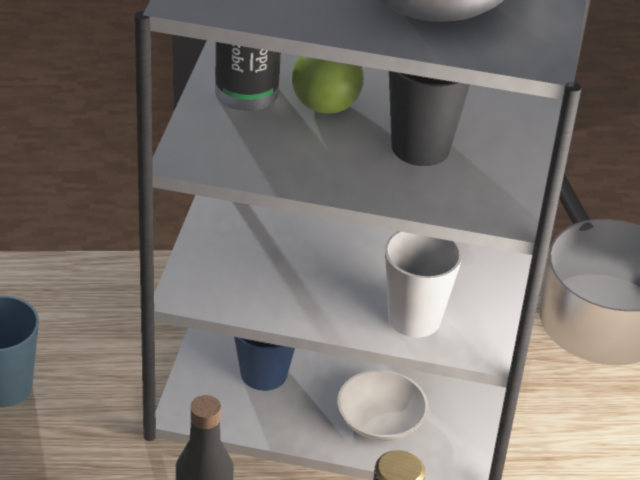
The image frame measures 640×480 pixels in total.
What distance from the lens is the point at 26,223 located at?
3.232 metres

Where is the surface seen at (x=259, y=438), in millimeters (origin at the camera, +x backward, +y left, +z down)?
(-1853, 69, 228)

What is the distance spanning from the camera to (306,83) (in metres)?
1.659

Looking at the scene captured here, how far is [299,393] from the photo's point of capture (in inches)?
75.17

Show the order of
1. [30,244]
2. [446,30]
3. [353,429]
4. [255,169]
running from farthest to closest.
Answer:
[30,244], [353,429], [255,169], [446,30]

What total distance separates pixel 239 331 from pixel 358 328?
12.7cm

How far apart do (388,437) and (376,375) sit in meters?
0.100

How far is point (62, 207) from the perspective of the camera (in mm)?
3275

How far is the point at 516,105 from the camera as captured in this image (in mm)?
1730

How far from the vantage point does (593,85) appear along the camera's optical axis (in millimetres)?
3703

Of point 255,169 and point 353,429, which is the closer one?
point 255,169

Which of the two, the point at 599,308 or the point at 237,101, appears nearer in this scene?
the point at 237,101

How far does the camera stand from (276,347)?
1850mm

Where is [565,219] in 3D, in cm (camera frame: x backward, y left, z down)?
(-333.9, -50.8, -4.2)

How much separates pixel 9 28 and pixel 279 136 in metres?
2.213

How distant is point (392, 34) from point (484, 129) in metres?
0.247

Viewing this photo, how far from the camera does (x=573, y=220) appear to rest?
81.26 inches
